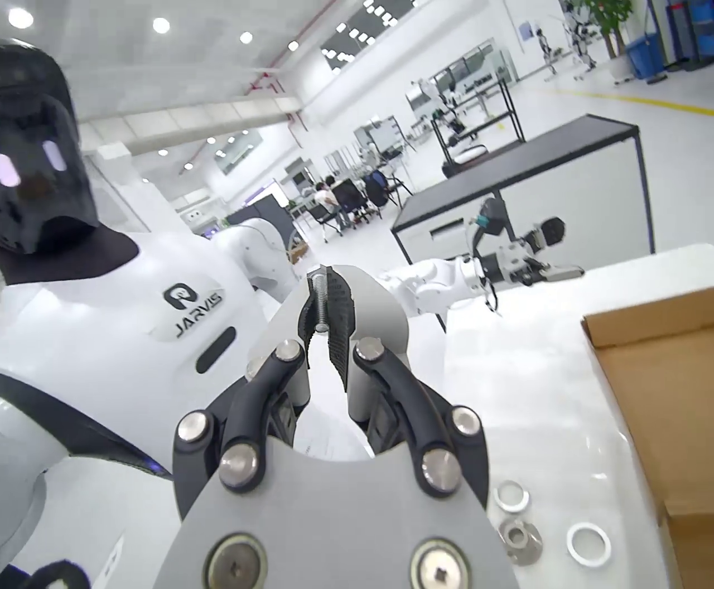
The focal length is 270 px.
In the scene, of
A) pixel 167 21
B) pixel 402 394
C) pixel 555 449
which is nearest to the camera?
pixel 402 394

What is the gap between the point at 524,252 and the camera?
435 mm

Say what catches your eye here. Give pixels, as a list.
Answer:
- small silver threaded bolt [319, 302]

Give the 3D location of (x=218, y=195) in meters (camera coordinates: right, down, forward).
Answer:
(-2.898, -2.134, 6.247)

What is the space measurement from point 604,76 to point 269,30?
5232 mm

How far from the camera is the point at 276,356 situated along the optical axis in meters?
0.085

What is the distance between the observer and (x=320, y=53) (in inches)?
206.77

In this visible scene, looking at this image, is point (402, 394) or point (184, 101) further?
point (184, 101)

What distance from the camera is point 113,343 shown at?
25.8cm

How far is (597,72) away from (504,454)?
532.3 cm

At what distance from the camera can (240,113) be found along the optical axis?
18.057 ft

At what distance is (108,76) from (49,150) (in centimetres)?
525.6

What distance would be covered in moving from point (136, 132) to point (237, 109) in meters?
2.079

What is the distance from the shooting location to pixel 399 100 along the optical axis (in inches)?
198.28

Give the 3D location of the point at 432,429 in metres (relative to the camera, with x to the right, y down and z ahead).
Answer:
(0.022, 0.035, 0.064)

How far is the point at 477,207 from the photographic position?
0.818m

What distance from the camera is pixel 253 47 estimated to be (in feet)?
15.253

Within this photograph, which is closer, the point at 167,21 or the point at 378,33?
the point at 167,21
